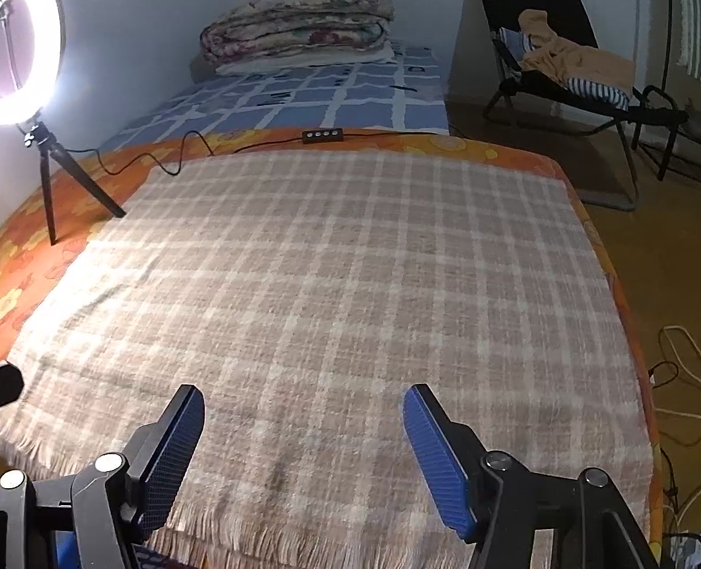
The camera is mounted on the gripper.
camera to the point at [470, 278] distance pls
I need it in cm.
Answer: 33.8
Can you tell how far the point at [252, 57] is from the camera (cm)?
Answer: 114.5
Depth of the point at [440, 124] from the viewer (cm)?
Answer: 66.0
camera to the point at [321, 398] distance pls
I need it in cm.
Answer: 25.6
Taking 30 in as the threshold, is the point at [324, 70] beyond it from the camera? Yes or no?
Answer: yes
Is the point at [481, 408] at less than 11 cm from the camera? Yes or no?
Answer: no
